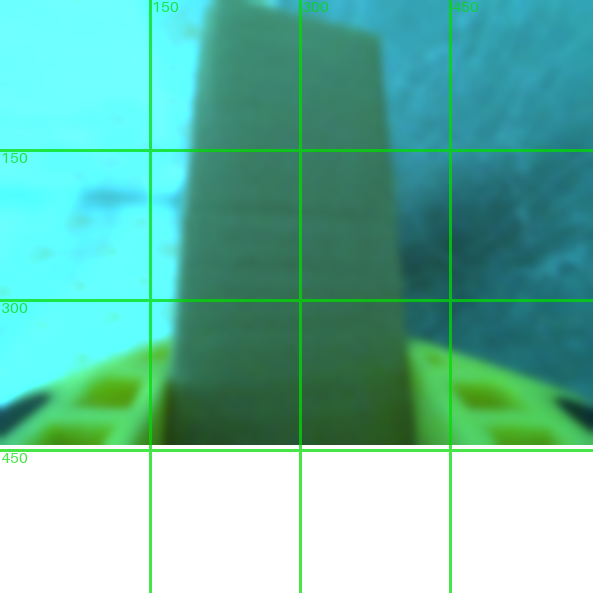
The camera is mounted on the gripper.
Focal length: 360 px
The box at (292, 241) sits 8.0cm from the camera.
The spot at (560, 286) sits 17.7cm from the camera.
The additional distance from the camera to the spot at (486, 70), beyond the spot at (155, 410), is 14.7cm.
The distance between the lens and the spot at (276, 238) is 8.0cm.
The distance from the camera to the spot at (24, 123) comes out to 55.9cm.
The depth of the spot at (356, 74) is 9.8cm.
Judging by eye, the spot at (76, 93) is 51.9cm from the camera.
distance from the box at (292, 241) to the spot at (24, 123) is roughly 66.0cm
